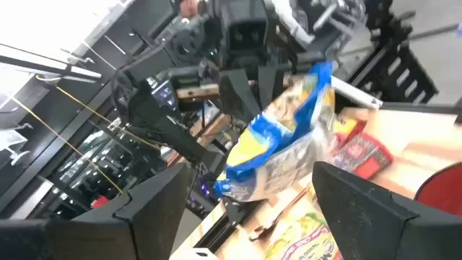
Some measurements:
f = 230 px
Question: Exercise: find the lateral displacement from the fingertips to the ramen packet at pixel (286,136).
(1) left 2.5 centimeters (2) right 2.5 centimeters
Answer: 2

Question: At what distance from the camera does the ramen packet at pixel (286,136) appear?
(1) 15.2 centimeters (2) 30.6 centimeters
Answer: 1

